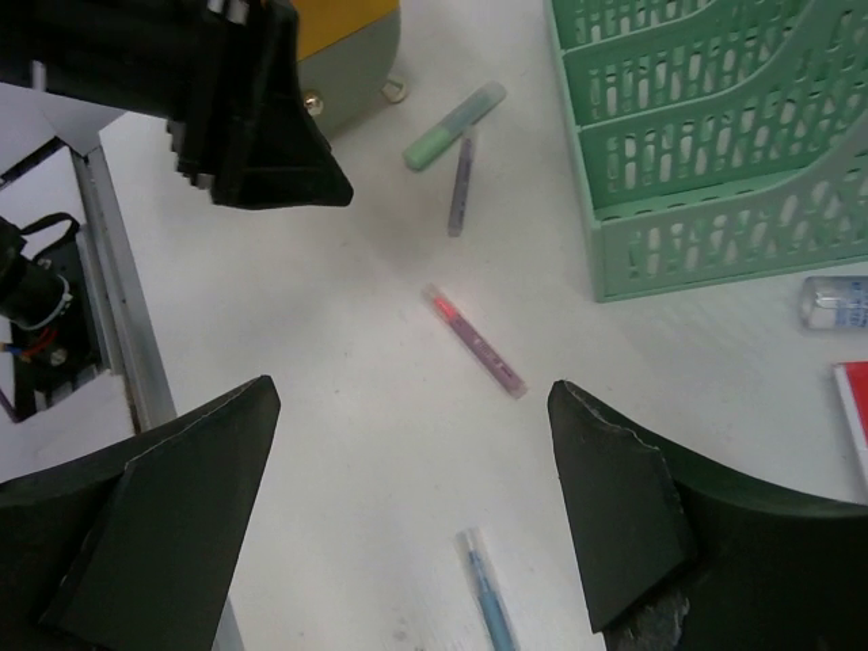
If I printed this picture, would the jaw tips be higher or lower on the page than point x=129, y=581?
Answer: higher
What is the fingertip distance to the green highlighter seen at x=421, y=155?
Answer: 38.5 centimeters
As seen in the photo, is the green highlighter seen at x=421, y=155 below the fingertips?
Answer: no
